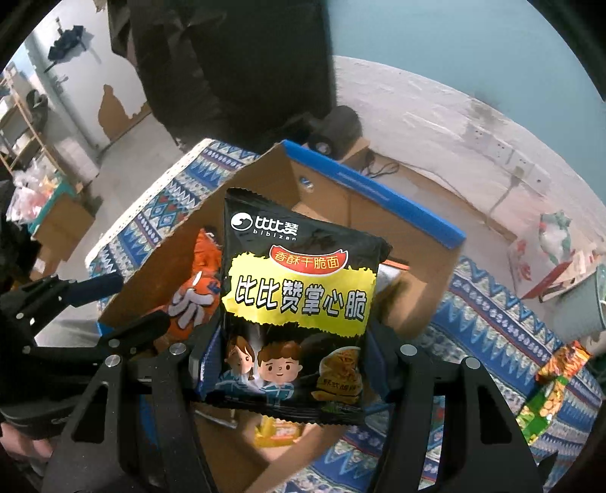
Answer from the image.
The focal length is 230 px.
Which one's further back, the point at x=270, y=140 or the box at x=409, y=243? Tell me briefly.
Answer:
Probably the point at x=270, y=140.
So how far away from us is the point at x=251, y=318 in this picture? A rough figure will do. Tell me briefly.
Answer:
The camera is 0.09 m from the point at x=251, y=318.
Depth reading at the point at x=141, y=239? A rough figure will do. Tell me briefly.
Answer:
0.38 m or so.
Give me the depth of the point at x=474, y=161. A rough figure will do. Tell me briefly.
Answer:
Close to 0.56 m.
